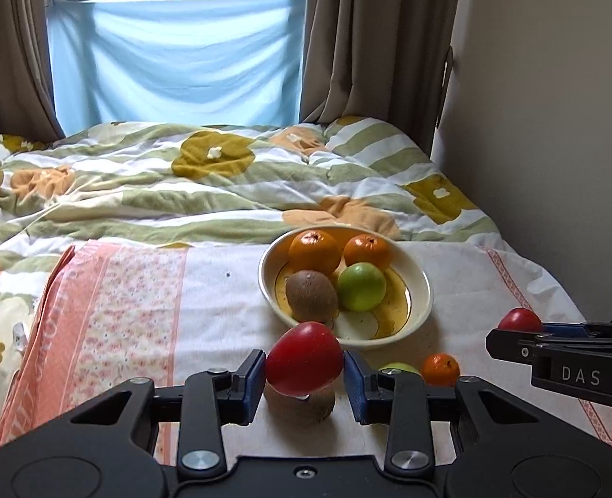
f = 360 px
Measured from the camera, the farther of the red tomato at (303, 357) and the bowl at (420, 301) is the bowl.
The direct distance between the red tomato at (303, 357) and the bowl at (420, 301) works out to 286 mm.
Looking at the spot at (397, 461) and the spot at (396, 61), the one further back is the spot at (396, 61).
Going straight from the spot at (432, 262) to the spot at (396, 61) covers 1154 mm.
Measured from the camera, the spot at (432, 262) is 491 mm away.
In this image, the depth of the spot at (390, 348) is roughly 361 mm.
